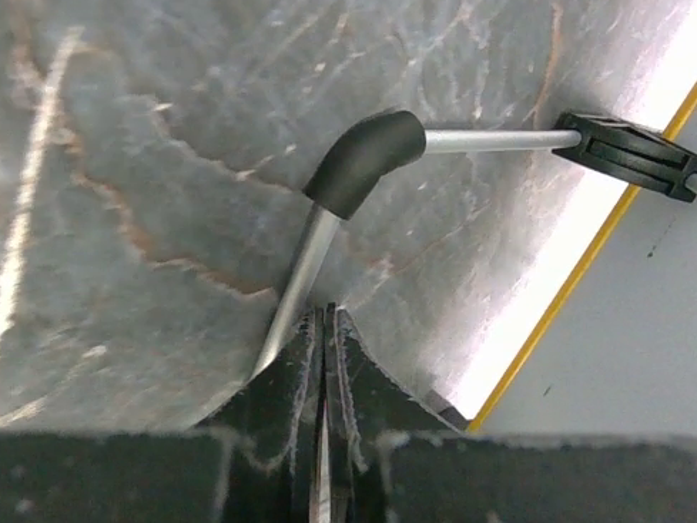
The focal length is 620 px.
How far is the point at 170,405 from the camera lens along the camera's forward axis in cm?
13.1

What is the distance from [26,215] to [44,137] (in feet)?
0.037

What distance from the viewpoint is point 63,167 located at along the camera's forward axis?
0.079 meters

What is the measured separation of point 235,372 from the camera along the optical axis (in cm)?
14.2

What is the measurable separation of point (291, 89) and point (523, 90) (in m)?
0.082

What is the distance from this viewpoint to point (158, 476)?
3.3cm

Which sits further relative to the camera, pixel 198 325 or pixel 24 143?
pixel 198 325

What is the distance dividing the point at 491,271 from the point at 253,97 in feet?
0.502

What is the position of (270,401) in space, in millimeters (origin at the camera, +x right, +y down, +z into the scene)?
(-11, 20, 86)

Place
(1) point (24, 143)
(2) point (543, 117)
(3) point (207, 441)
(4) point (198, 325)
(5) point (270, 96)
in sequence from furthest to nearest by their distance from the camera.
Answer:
(2) point (543, 117) > (4) point (198, 325) > (5) point (270, 96) > (1) point (24, 143) > (3) point (207, 441)

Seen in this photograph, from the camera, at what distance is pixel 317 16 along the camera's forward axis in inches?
3.69

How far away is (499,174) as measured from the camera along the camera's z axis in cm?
18.1

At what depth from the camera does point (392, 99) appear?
121 mm

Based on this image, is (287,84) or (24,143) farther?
(287,84)

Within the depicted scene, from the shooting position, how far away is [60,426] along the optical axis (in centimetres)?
10.9

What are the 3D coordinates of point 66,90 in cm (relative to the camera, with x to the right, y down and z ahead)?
(-3.4, -2.1, 7.2)

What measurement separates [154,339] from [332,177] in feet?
0.148

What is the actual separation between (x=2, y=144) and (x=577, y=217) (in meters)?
0.230

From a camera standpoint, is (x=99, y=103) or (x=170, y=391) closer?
(x=99, y=103)

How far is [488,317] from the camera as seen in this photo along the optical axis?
262 millimetres

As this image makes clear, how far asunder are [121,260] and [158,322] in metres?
0.019

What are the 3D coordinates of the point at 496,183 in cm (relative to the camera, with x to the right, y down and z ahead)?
(4.3, -2.3, 18.2)

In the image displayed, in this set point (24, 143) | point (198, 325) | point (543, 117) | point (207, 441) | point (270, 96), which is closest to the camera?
point (207, 441)
